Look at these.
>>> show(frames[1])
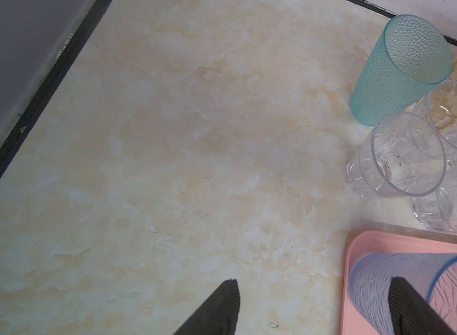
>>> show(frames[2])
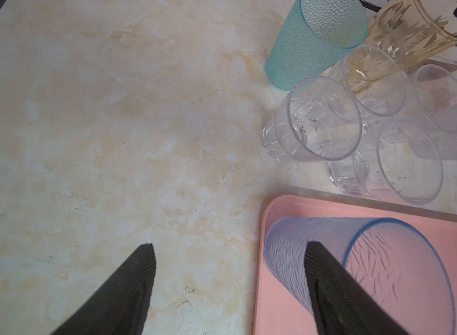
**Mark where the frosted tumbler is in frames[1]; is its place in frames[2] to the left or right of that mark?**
Left

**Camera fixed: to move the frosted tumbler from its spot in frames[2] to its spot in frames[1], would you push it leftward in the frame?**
No

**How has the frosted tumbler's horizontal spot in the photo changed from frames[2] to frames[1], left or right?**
Right

